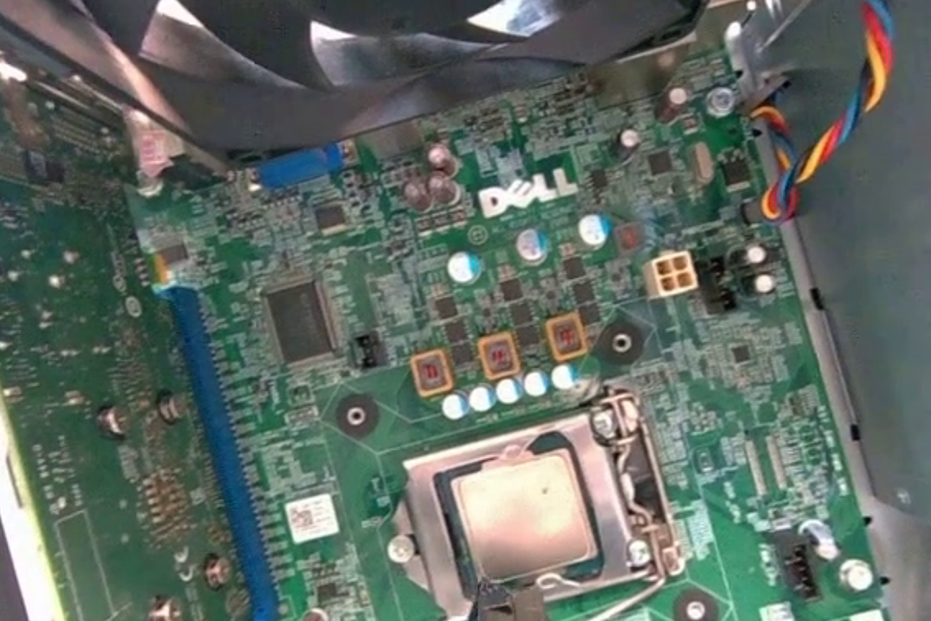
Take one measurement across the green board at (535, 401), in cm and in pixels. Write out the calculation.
Physical size ≈ 15.8 cm
Opposite edges: (251, 481), (805, 327)
Apparent size = √((805 - 251)² + (481 - 327)²) = 575 px
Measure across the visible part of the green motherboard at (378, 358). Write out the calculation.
Physical size ≈ 18.3 cm
Opposite edges: (2, 403), (801, 309)
Apparent size = √((801 - 2)² + (403 - 309)²) = 805 px
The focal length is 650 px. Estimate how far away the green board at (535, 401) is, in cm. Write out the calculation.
Distance from the camera = focal length × physical size / apparent size = 650 × 15.8 / 575 = 17.9 cm
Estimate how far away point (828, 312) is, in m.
0.18
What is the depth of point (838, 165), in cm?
15.8
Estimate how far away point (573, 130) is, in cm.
17.8
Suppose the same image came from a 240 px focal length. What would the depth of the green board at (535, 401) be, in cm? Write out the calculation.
Distance from the camera = focal length × physical size / apparent size = 240 × 15.8 / 575 = 6.6 cm
